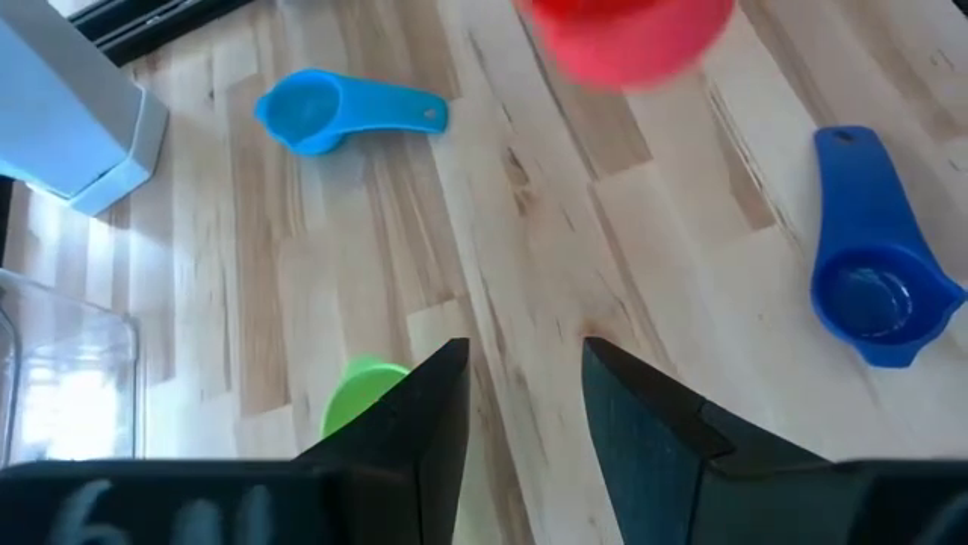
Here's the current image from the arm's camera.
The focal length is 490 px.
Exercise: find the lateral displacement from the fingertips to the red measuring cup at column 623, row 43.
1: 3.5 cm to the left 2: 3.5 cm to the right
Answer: 2: 3.5 cm to the right
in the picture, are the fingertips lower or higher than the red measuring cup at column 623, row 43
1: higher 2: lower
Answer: 2: lower
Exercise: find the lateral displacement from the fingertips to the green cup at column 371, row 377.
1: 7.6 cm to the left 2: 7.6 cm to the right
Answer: 1: 7.6 cm to the left
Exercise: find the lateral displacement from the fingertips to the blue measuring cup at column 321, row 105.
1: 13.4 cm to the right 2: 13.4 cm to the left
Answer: 2: 13.4 cm to the left
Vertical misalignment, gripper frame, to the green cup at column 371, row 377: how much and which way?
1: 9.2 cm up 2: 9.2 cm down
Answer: 2: 9.2 cm down
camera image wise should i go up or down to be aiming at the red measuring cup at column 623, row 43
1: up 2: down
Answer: 1: up
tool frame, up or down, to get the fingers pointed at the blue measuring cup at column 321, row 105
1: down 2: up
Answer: 2: up
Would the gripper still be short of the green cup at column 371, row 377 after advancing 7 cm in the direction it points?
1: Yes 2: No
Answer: 1: Yes
